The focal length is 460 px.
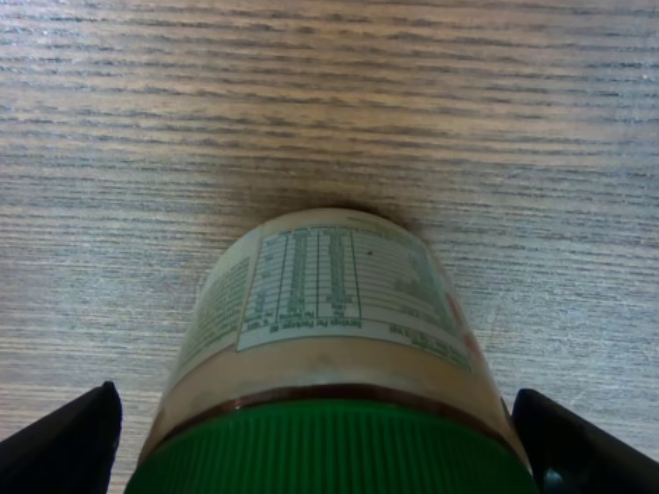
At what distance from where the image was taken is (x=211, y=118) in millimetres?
101

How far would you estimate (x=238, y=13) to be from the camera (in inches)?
3.58

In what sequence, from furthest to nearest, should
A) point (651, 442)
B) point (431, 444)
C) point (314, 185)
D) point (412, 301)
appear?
point (651, 442)
point (314, 185)
point (412, 301)
point (431, 444)

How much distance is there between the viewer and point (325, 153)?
0.11 m

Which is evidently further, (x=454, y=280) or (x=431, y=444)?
(x=454, y=280)

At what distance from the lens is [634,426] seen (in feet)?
0.51

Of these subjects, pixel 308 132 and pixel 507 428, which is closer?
pixel 507 428

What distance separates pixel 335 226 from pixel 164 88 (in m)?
0.05

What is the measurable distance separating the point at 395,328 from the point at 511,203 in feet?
0.18

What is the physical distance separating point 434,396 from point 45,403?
140 mm

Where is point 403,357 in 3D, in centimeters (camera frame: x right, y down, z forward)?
(1.1, 1.7, 7.0)

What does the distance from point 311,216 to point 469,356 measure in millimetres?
47

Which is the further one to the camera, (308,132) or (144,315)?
(144,315)

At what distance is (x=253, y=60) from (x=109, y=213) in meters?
0.05

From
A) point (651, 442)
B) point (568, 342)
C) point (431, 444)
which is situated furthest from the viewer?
point (651, 442)

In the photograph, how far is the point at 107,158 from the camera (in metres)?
0.11

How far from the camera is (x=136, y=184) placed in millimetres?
109

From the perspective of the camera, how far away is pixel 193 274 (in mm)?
122

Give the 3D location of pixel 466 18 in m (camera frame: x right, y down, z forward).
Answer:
(0.028, -0.046, 0.092)

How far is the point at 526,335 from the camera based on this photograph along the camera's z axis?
0.439ft

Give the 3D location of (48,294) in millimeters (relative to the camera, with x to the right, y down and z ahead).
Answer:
(-80, 13, 125)

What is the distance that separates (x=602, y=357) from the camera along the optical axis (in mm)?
139

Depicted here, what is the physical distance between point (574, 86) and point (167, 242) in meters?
0.10
